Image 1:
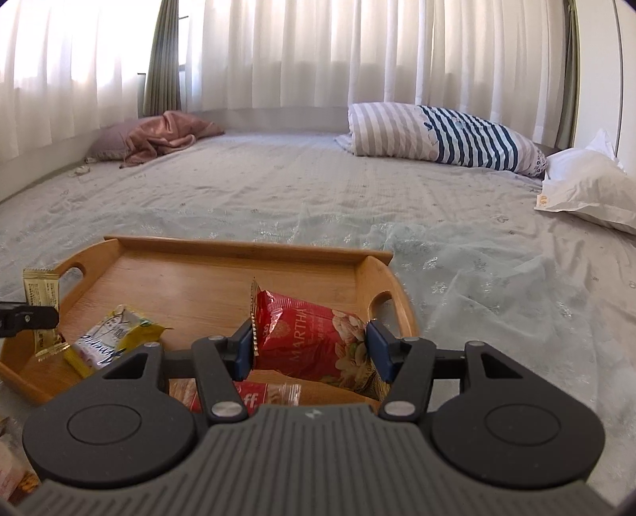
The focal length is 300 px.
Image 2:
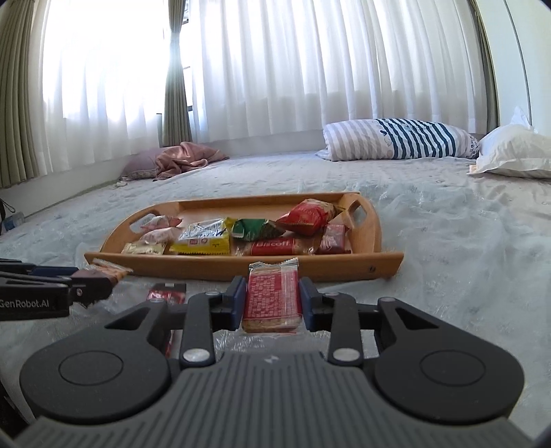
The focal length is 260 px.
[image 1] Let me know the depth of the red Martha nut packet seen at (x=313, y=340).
It's roughly 0.125 m from the lens.
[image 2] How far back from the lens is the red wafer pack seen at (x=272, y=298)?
Maybe 0.124 m.
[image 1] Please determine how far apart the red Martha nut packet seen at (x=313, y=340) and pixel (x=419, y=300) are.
approx 0.182 m
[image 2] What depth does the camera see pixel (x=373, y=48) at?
About 1.318 m from the camera.
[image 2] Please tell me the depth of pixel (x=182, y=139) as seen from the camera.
1.707 m or so.
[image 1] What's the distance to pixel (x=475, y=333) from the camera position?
0.229 m or so.
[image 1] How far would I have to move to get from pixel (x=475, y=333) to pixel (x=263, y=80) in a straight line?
approx 1.572 m
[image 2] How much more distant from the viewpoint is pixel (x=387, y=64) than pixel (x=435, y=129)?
I'd say 0.195 m.
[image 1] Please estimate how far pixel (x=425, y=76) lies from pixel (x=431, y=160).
I'd say 0.612 m.
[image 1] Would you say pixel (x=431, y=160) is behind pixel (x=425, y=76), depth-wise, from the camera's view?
No
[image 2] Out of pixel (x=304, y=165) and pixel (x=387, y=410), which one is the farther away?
I think pixel (x=304, y=165).
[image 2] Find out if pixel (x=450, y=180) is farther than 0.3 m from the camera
Yes
